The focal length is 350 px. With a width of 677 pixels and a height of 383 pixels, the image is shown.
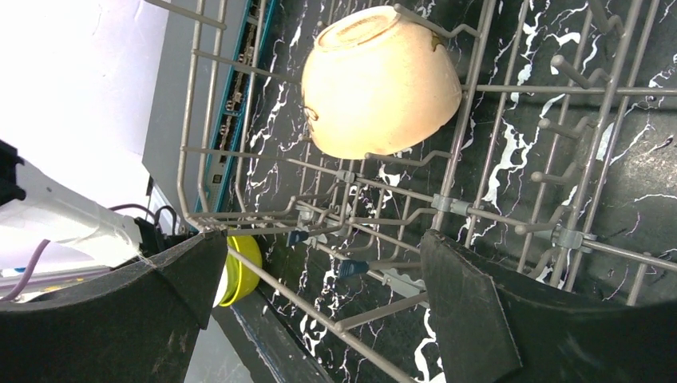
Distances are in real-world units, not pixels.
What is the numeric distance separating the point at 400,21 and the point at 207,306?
0.619ft

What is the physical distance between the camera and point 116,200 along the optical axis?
2.614 ft

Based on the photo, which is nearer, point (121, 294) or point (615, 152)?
point (121, 294)

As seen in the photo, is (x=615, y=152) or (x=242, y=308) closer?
(x=615, y=152)

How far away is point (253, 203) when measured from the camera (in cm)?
52.3

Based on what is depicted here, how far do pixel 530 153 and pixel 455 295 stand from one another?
198 mm

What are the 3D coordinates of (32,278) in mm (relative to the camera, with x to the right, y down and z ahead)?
(-599, 162, 668)

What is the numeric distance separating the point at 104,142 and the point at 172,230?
0.867ft

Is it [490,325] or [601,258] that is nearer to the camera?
[490,325]

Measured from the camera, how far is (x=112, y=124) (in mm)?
714

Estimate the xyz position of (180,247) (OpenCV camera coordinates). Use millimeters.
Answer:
(-53, 18, 116)

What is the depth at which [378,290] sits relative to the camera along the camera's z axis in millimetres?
357

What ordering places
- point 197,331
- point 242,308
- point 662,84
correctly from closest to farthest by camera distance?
point 197,331, point 662,84, point 242,308

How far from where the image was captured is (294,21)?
45.9 cm

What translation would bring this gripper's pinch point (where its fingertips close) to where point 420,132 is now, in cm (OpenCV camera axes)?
(5.8, -5.6, 6.3)

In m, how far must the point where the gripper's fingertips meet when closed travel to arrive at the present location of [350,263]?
0.09

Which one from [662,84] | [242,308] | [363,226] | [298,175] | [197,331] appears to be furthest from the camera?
[242,308]

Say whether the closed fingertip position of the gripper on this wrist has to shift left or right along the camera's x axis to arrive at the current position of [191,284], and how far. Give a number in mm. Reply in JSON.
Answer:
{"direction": "left", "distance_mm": 41}

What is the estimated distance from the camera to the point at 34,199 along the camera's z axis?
36.7 centimetres

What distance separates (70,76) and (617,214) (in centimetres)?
82.9

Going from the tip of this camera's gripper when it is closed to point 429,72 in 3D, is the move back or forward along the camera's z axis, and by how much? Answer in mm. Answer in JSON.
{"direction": "forward", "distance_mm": 54}

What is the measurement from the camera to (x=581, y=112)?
0.778 feet

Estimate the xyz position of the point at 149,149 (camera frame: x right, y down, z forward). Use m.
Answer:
(-0.399, -0.096, 0.724)

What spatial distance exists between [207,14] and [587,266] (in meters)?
0.59

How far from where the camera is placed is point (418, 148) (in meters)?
0.33

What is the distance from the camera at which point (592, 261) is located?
23.1cm

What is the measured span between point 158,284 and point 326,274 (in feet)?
1.08
